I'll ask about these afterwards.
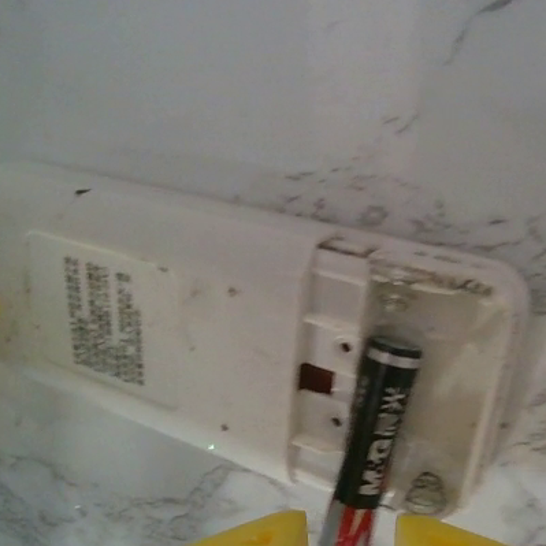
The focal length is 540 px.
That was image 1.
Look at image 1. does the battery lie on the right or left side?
Right
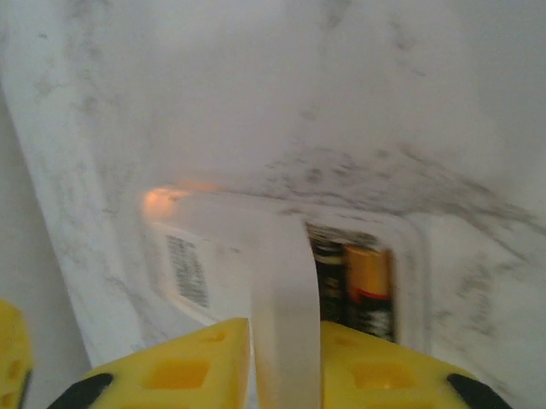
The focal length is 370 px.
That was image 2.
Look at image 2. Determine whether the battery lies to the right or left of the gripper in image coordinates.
Right
